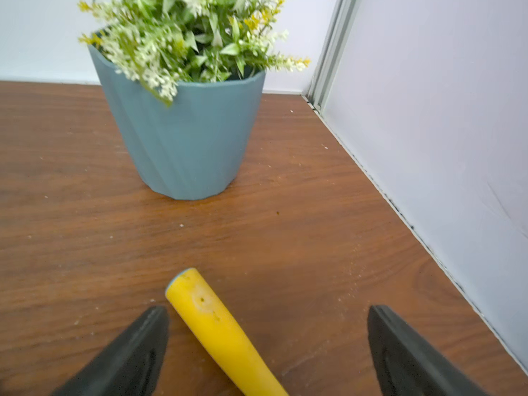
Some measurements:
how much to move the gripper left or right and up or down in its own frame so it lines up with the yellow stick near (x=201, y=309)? 0.037 metres left, 0.050 metres down
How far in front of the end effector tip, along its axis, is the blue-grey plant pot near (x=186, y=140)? 0.117 metres
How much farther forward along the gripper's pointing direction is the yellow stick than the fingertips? 0.043 metres
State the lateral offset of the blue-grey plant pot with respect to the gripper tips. 0.056 metres left
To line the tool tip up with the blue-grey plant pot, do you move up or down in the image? up
